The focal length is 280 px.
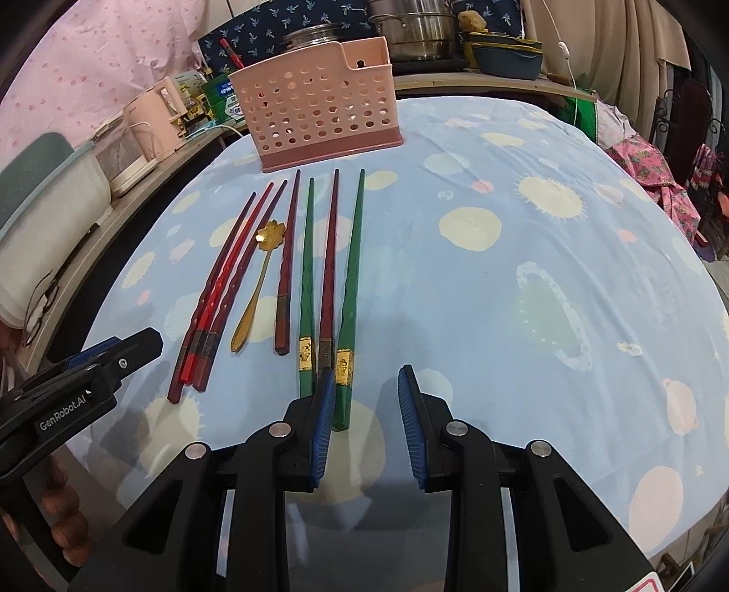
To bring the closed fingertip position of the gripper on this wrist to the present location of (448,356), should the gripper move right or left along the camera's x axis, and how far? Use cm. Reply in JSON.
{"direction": "right", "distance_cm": 3.9}

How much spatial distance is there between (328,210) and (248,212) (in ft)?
0.316

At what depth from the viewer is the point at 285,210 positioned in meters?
0.247

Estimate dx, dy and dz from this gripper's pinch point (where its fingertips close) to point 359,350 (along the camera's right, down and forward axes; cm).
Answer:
(-0.5, -1.4, 1.5)

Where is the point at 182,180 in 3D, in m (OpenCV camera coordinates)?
(-0.451, -0.308, 0.532)

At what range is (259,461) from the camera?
62mm

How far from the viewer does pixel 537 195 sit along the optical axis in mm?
193

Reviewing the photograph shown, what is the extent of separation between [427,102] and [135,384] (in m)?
0.611

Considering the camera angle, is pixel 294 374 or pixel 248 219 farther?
pixel 248 219

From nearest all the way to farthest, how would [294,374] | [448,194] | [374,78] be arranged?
[294,374] → [448,194] → [374,78]

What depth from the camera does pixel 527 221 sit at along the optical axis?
17.7cm

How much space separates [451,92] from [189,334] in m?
0.762

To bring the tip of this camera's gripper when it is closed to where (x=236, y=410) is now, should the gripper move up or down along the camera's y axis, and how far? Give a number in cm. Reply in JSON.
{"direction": "down", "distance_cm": 2.0}

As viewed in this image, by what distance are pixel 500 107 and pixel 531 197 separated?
0.352m

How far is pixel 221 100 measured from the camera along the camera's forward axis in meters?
0.592

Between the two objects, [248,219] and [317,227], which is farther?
[248,219]

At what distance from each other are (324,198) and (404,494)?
23.7cm

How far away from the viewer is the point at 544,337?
125 mm

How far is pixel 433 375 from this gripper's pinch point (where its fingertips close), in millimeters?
30

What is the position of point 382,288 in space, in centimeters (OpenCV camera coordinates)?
(1.0, -1.1, 16.6)

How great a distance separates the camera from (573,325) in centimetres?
12.4

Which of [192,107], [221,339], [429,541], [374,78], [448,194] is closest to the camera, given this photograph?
[429,541]

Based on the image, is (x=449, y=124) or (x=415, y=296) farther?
(x=449, y=124)

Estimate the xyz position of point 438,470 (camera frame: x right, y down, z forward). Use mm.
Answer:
(19, 44, 64)

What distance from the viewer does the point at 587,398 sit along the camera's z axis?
100 mm

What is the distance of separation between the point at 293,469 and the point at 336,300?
0.113 metres

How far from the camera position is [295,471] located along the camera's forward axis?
64 millimetres
